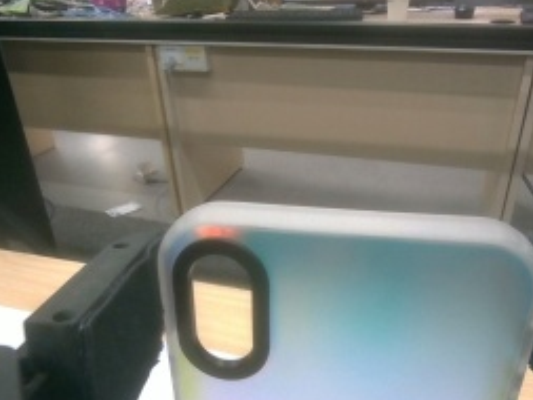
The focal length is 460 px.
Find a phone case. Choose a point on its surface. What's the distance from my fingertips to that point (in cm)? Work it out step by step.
Where the fingertips would meet: pixel (331, 252), depth: about 11.2 cm
Phone case: pixel (371, 388), depth: about 8.7 cm
Forward = object depth - fingertip depth = 8.7 - 11.2 = -2.5 cm
Right of the fingertips: about 0.6 cm
Down from the fingertips: about 2.4 cm
Straight-line distance = sqrt(forward^2 + right^2 + down^2) = sqrt((-2.5)^2 + 0.6^2 + 2.4^2) = 3.5 cm
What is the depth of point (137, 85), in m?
1.60
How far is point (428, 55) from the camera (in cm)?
132.4
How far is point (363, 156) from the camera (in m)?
1.55
